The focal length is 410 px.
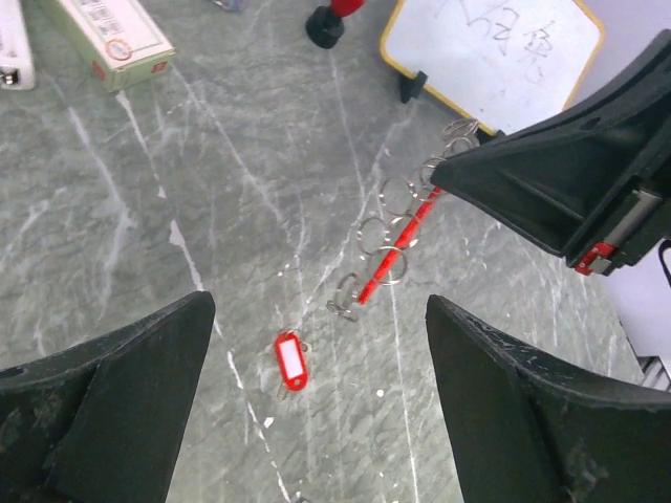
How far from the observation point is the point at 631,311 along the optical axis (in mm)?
693

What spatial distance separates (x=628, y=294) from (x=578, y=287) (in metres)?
0.149

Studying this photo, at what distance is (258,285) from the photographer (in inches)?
13.75

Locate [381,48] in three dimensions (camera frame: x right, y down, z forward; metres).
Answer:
(0.055, -0.241, 0.478)

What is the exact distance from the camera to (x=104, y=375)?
8.2 cm

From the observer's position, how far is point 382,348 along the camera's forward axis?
15.66 inches

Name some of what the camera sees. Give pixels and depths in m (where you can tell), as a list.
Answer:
- red key [290, 362]: 0.340 m
- keyring [404, 236]

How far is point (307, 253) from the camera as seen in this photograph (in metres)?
0.384

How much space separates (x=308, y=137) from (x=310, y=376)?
236 millimetres

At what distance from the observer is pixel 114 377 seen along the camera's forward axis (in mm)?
86

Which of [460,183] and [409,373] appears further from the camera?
[409,373]

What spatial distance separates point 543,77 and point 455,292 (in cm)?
33.9

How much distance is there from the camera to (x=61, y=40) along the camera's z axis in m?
0.318

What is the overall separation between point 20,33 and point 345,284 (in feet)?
1.025

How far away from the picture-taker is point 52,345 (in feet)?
0.863

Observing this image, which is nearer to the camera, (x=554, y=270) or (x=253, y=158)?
(x=253, y=158)

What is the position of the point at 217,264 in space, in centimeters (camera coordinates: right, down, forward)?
(-9.5, 0.8, 33.5)

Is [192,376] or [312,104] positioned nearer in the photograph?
[192,376]
